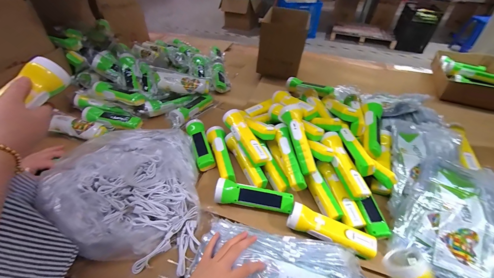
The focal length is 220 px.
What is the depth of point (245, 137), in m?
0.515
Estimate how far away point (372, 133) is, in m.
0.543
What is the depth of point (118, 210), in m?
0.421
